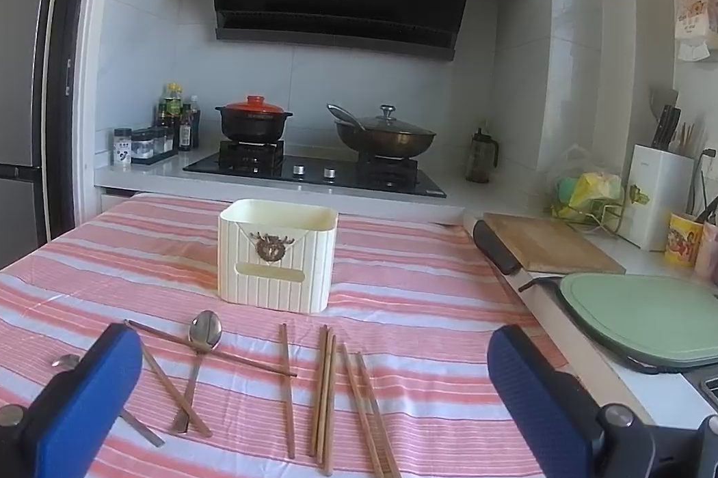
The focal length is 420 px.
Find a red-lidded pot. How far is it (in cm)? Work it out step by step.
Location: (254, 119)
Endpoints: (221, 119), (286, 119)
Size in the image = 286 - 221 = 65 px
Actual size ≈ 20.6 cm
Depth = focal length · actual size / size in the image = 420 · 20.6 / 65 = 133.1 cm
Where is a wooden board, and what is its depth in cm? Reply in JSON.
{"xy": [548, 251], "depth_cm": 67.5}
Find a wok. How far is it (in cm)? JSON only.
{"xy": [386, 137], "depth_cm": 118.7}
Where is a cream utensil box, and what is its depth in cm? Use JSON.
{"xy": [277, 255], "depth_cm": 55.7}
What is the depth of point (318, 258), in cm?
55.6
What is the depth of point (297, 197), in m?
1.056
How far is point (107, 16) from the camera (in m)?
1.014
